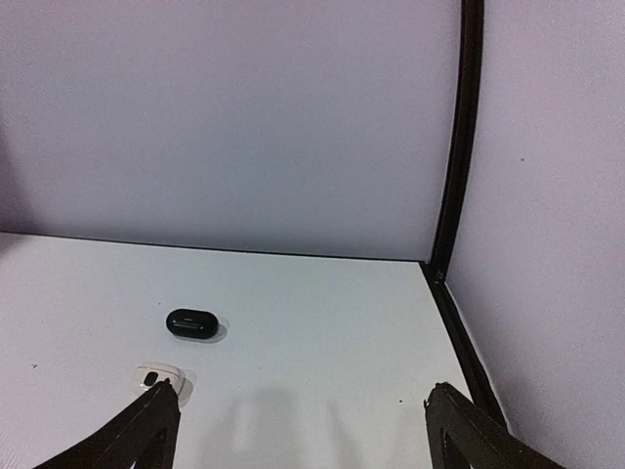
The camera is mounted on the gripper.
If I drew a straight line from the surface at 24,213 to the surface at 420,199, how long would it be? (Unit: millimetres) About 919 mm apart.
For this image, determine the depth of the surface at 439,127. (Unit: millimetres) Around 506 mm.
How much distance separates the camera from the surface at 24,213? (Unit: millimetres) I'd say 644 mm.
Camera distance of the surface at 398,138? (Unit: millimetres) Roughly 522 mm.
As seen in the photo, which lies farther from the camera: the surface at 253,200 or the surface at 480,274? I'd go with the surface at 253,200.
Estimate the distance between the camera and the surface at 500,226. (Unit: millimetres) The surface at 500,226 sits about 393 mm away.
